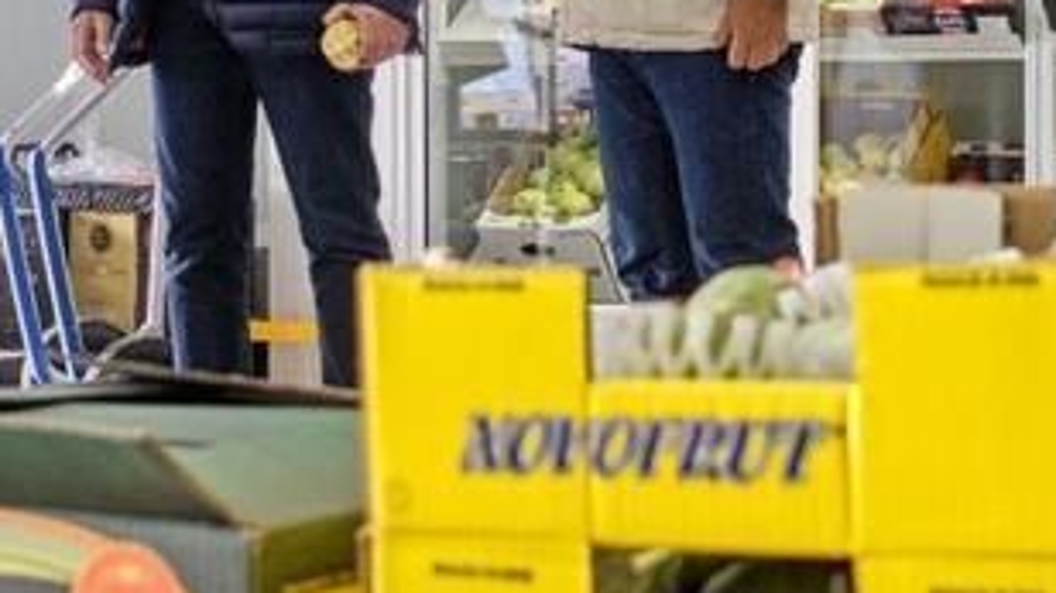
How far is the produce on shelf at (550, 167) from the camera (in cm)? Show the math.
Opposite edges: (488, 192), (603, 192)
True span ≈ 24.3 cm
Apparent span = 603 − 488 = 115 px
Focal length ≈ 3030 px
Distance = focal length × true span ÷ apparent span = 3030 × 24.3 ÷ 115 = 640.3 cm
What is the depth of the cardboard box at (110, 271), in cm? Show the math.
Opposite edges: (112, 211), (113, 328)
True span ≈ 29.9 cm
Apparent span = √((113 − 112)² + (328 − 211)²) = 117 px
Distance = focal length × true span ÷ apparent span = 3030 × 29.9 ÷ 117 = 774.3 cm
